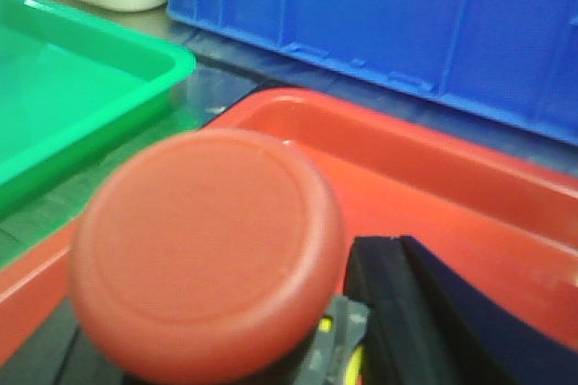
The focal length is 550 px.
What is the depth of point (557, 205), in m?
0.280
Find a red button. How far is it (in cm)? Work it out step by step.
Pixel: (208, 250)
Endpoints: (99, 348), (315, 168)
Size in pixels = sqrt((315 - 99)**2 + (348 - 168)**2) = 281 px
True size ~ 3.9 cm
Distance = focal length * true size / size in pixels = 550 * 3.9 / 281 = 7.6 cm
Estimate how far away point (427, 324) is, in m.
0.088
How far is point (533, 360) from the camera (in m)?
0.070
